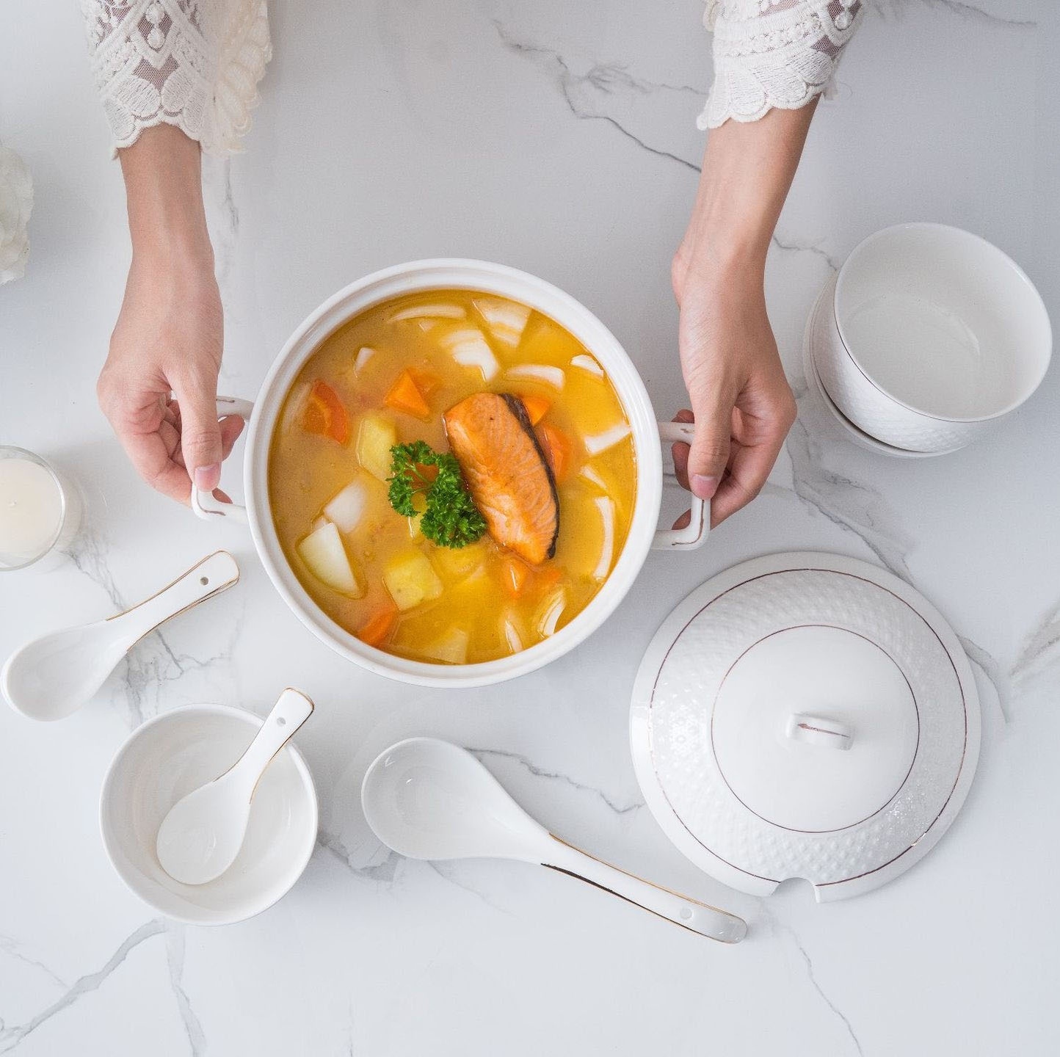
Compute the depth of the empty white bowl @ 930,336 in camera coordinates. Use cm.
74.3 centimetres
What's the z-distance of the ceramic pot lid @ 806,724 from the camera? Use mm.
674 millimetres
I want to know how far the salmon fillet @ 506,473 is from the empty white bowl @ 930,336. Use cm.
25.1 centimetres
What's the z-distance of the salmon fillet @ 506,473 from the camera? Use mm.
656 millimetres
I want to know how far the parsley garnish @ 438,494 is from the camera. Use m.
0.658 metres
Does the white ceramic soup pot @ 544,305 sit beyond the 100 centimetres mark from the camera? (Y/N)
N
